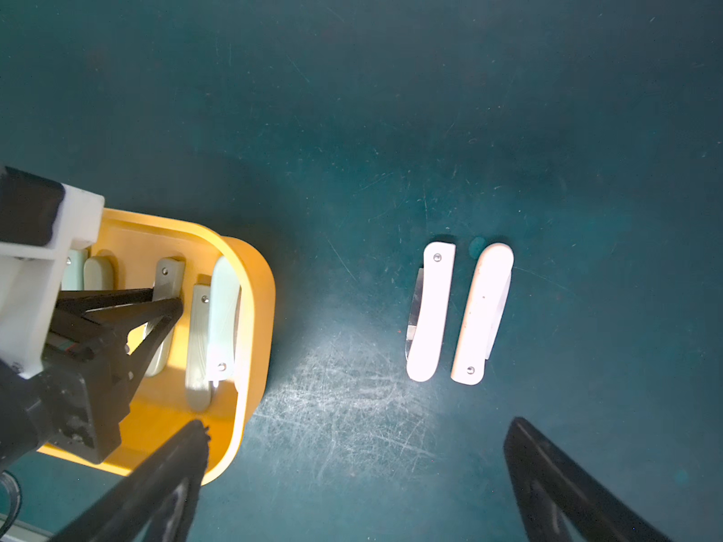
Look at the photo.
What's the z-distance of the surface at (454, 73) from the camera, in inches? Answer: 8.8
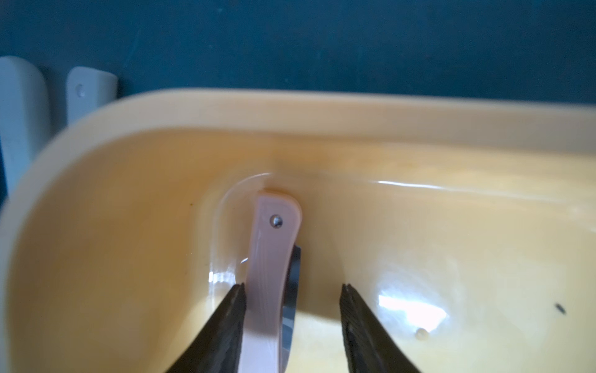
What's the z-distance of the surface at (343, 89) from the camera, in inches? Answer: 3.4
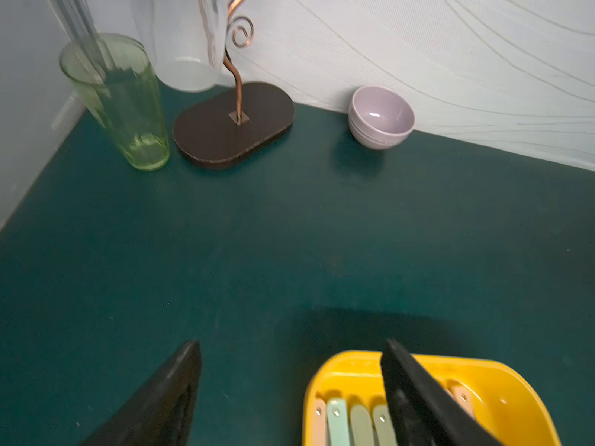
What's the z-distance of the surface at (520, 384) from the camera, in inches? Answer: 10.1
